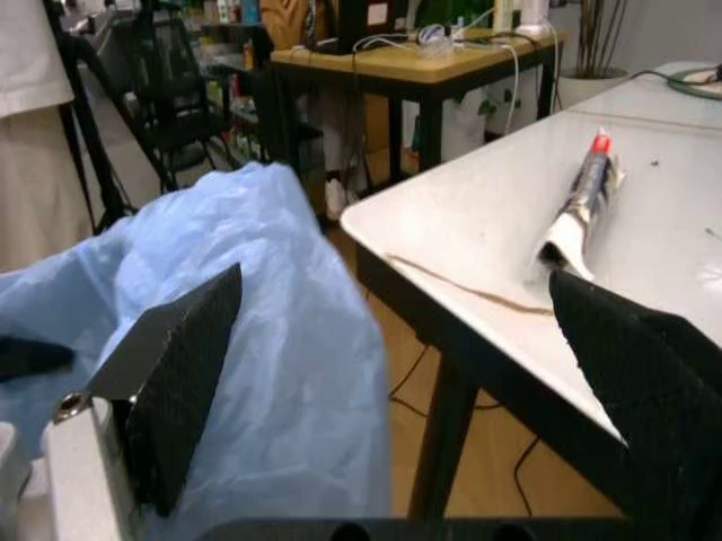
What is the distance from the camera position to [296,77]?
157.2 cm

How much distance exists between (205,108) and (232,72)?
12.92 inches

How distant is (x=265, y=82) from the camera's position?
5.911 ft

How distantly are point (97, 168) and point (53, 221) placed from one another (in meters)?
0.213

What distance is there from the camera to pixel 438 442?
15.83 inches

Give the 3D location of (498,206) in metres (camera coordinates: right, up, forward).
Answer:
(0.123, 0.045, 0.316)

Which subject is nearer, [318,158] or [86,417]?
[86,417]

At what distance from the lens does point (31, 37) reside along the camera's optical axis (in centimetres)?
62.1

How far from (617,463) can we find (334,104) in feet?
5.717

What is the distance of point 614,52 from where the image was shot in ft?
6.817

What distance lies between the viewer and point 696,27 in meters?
1.794

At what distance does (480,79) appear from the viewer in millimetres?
1105

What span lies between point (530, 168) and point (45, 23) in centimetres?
81.0

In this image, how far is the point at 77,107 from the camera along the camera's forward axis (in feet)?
2.692

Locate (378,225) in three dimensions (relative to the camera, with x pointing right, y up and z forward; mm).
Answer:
(19, 32, 316)

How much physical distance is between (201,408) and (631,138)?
0.494m

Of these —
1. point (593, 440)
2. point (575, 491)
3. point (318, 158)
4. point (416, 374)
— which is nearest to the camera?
point (593, 440)

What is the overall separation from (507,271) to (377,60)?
108.0 centimetres

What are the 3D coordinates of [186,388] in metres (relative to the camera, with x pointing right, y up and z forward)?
(-0.041, -0.020, 0.088)

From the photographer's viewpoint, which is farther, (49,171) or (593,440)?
(49,171)

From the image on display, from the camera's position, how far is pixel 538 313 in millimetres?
218

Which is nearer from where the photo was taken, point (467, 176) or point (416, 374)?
point (467, 176)

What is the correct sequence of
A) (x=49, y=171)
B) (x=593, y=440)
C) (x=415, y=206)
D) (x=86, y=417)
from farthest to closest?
(x=49, y=171), (x=415, y=206), (x=593, y=440), (x=86, y=417)
